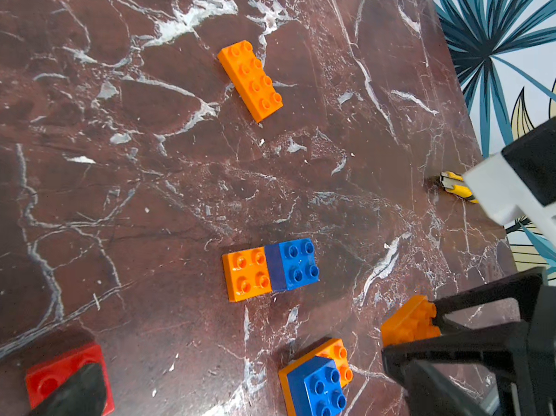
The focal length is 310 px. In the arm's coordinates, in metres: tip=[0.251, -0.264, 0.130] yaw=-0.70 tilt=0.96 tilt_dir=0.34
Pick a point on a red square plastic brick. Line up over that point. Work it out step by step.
Red square plastic brick: pixel (51, 372)
Going straight down, the gripper lands at: (138, 343)
Gap right in the picture ≈ -0.044 m
Gap up in the picture ≈ -0.007 m
Picture right, in the arm's axes = (cos(yaw), sin(yaw)) = (cos(-0.70), sin(-0.70)) = (0.765, -0.644)
Picture up, in the arm's axes = (-sin(yaw), cos(yaw)) = (0.644, 0.765)
Move = gap right * picture right + gap up * picture up = -0.044 * (0.765, -0.644) + (-0.007) * (0.644, 0.765) = (-0.038, 0.023) m
Target = tip + move = (0.251, -0.264) + (-0.038, 0.023) = (0.213, -0.241) m
Length of the move = sqrt((-0.038)^2 + 0.023^2) = 0.044 m
Lined up before the move (within 0.02 m)? 0.044 >= 0.02, so no
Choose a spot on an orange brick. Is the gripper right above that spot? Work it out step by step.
Orange brick: pixel (243, 68)
Going straight down, the gripper lands at: (138, 343)
Gap right in the picture ≈ 0.061 m
Gap up in the picture ≈ 0.201 m
Picture right, in the arm's axes = (cos(yaw), sin(yaw)) = (cos(-0.70), sin(-0.70)) = (0.765, -0.644)
Picture up, in the arm's axes = (-sin(yaw), cos(yaw)) = (0.644, 0.765)
Move = gap right * picture right + gap up * picture up = 0.061 * (0.765, -0.644) + 0.201 * (0.644, 0.765) = (0.176, 0.114) m
Target = tip + move = (0.251, -0.264) + (0.176, 0.114) = (0.427, -0.150) m
Length of the move = sqrt(0.176^2 + 0.114^2) = 0.210 m
Lined up (within 0.02 m)? 0.210 >= 0.02, so no
